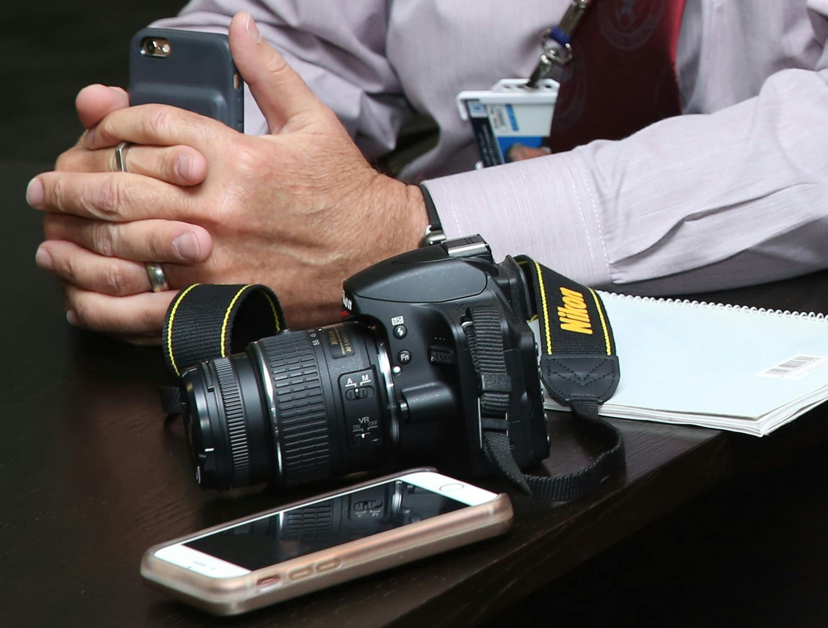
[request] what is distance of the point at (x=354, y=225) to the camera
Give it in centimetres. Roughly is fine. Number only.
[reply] 77
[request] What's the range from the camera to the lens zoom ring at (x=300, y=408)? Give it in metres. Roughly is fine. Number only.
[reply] 0.56
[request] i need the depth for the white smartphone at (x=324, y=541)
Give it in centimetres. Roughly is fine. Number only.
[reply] 52
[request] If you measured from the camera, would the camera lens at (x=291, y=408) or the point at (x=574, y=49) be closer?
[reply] camera lens at (x=291, y=408)
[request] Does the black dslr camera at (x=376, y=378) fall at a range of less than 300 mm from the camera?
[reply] No.
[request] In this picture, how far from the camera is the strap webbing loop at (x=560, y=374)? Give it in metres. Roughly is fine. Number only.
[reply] 0.64
